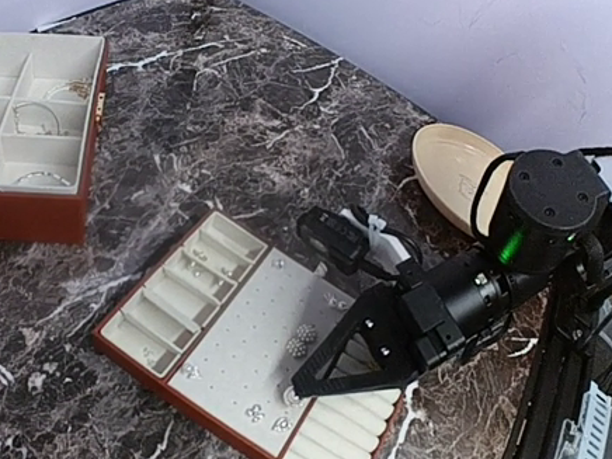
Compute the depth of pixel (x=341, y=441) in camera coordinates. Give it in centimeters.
About 31.4 centimeters.
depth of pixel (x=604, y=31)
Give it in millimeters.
About 553 millimeters.
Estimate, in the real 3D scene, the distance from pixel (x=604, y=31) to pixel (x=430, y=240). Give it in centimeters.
About 41.0 centimeters.
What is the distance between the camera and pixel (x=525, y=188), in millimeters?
About 260 millimeters.
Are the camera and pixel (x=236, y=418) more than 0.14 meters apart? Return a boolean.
True
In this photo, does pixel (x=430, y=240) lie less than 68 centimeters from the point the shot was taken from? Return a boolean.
True
